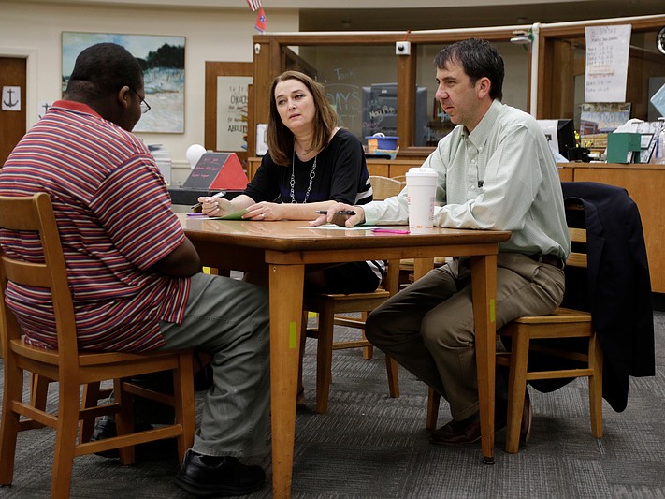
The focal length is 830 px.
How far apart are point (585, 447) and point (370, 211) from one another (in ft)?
3.19

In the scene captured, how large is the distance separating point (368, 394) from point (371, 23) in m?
8.71

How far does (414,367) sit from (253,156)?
17.0 feet

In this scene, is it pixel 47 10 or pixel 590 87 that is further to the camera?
pixel 47 10

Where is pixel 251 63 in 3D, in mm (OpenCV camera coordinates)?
(-938, -2146, 9575)

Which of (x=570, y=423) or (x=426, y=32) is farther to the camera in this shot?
(x=426, y=32)

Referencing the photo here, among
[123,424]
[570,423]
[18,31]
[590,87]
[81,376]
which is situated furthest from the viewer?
[18,31]

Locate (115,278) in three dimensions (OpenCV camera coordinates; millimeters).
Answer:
(-485, 65, 1856)

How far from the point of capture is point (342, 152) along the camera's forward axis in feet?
9.55

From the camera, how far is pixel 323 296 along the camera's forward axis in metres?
2.85

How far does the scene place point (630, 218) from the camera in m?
2.47

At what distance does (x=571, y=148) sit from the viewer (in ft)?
19.3

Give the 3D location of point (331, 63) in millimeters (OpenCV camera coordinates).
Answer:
(-10, -2024, 9024)

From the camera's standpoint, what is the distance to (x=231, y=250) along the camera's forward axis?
7.69 ft

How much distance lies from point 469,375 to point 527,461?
30 cm

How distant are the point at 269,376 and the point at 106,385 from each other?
1.51 meters

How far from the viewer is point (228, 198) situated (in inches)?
147

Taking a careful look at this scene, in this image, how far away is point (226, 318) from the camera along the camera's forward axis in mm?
1987

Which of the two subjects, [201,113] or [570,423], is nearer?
[570,423]

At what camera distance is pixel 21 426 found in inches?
83.0

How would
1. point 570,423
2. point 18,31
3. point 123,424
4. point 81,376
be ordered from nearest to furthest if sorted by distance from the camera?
point 81,376, point 123,424, point 570,423, point 18,31

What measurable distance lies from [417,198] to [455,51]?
0.53m

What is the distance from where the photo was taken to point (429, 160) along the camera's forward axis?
273 centimetres
